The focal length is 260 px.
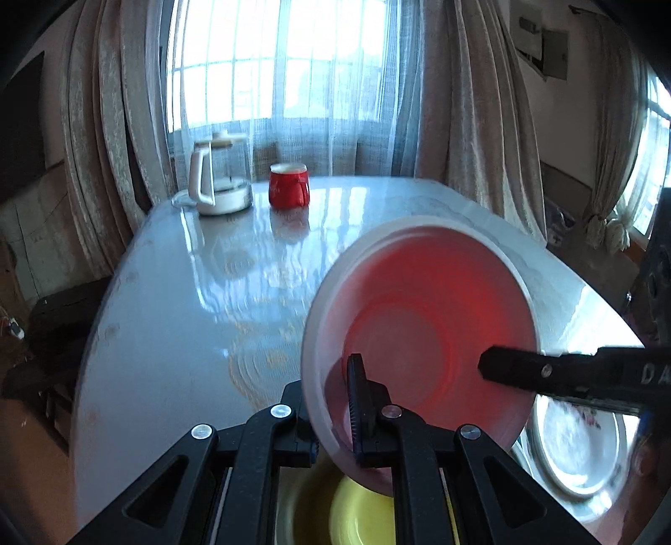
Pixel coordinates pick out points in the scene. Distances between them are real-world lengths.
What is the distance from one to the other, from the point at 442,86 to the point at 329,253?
0.97 meters

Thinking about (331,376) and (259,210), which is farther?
(259,210)

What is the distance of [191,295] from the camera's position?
0.30 meters

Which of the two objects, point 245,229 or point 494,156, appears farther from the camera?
point 494,156

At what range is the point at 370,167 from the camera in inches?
41.24

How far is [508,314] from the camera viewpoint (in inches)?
4.32

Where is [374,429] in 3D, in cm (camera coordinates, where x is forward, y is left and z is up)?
(7.1, -1.3, -4.3)

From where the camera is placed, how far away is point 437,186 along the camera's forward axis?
0.83 m

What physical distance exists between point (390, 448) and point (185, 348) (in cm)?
24.9

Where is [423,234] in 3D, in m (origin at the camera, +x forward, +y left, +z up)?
(0.105, -0.039, 0.025)

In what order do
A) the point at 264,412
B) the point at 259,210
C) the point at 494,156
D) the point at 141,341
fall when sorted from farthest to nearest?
the point at 494,156, the point at 259,210, the point at 141,341, the point at 264,412

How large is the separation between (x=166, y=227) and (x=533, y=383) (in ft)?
1.99

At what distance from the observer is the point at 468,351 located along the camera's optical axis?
126mm

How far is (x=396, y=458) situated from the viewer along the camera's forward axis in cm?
6.3

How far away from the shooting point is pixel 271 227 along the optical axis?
1.519ft

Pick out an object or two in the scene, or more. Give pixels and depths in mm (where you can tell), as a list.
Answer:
- dark cabinet (55, 331)
- white glass kettle (218, 180)
- red mug (289, 187): 490 mm

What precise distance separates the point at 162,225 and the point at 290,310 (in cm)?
40.8

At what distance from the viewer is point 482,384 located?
114 mm
